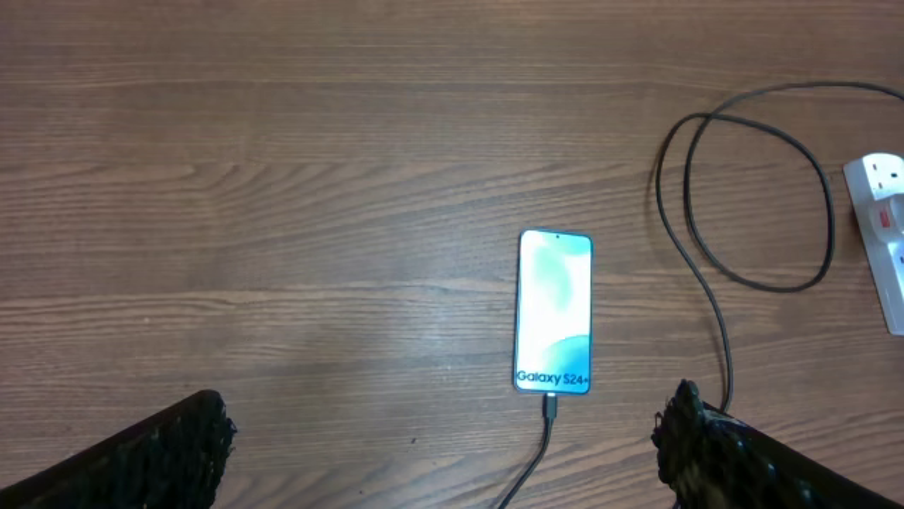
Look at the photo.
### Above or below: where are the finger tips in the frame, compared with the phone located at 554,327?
below

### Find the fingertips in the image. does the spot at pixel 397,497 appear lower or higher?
lower

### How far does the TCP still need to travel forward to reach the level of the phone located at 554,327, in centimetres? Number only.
30

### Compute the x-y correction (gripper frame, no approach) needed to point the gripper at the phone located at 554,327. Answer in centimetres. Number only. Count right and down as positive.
+10, +19

